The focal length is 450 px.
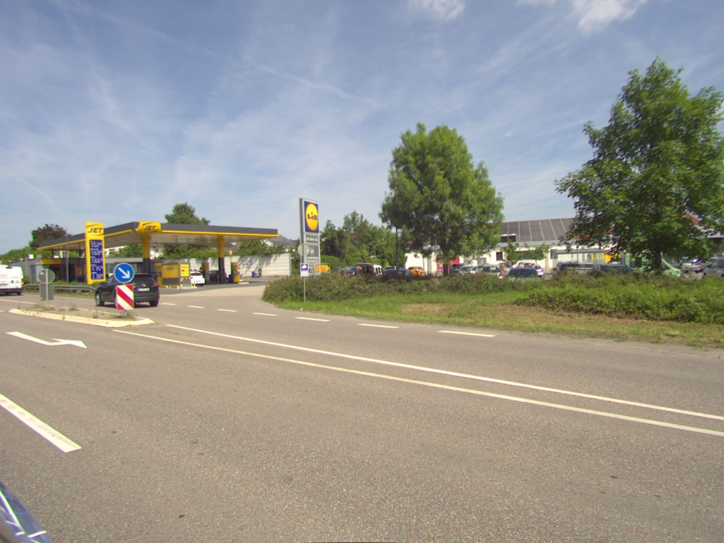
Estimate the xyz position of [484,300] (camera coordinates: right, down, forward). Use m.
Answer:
(4.53, 1.05, 16.75)

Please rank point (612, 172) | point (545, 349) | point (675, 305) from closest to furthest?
point (545, 349)
point (675, 305)
point (612, 172)

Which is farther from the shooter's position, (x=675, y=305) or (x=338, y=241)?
(x=338, y=241)

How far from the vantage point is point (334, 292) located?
837 inches

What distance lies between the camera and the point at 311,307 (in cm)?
1924

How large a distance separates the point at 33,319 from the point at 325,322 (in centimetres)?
1110

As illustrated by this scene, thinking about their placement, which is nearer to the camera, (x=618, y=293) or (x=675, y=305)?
(x=675, y=305)

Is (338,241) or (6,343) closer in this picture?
(6,343)

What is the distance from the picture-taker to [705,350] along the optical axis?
813 cm

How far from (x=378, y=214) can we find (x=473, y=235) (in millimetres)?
4864

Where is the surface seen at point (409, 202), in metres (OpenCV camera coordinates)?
(2.07, -2.93, 19.72)

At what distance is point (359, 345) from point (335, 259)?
225 feet

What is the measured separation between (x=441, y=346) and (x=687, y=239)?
13687 mm

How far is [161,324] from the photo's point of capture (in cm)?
1417

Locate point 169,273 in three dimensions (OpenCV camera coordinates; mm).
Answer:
(-18034, 136, 42191)

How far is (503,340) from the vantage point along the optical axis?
9.83m

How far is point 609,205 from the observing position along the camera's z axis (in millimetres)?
19350

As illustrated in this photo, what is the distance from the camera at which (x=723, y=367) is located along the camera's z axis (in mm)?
6622

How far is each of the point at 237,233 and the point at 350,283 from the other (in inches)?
1171

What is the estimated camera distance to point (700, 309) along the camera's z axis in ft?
40.1

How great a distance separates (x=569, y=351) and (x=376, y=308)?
426 inches

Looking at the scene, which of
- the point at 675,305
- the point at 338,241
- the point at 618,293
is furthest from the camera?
the point at 338,241

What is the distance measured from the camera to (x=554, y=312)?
14.8m
